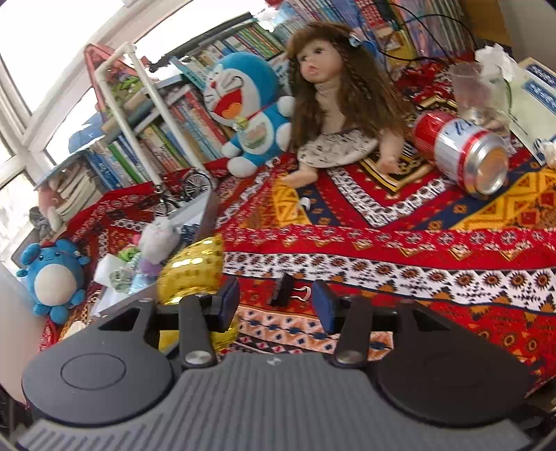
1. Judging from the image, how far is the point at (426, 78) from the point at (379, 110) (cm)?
27.7 centimeters
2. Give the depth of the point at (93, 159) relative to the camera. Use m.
0.551 meters
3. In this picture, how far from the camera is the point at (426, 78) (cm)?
41.0 centimeters
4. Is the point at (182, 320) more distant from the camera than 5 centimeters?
yes
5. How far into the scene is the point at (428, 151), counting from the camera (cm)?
23.6 centimeters
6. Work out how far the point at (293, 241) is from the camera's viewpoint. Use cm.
30.8 centimeters
